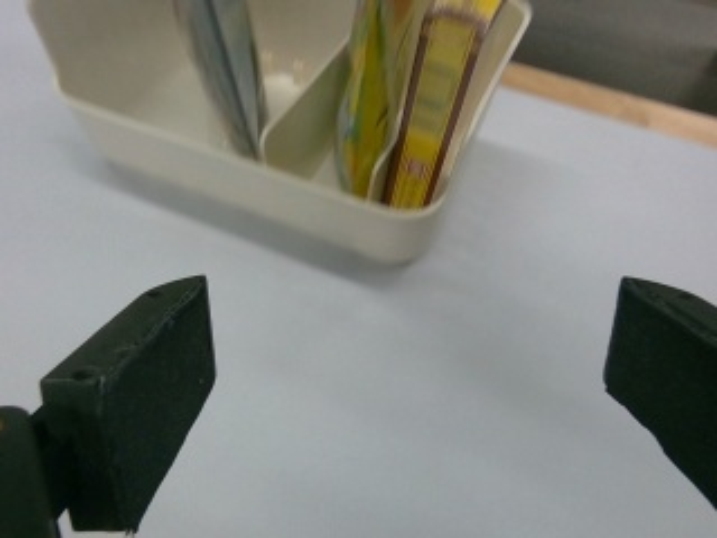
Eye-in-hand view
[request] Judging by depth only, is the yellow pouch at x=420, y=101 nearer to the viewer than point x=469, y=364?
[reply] yes
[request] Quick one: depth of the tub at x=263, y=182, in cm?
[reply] 23.5 cm
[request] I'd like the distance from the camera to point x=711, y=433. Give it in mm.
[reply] 72 mm
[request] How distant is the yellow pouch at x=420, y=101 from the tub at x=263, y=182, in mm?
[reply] 84 mm
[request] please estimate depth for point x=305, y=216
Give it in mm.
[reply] 246 mm
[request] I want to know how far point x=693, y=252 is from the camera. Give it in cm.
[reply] 27.8 cm
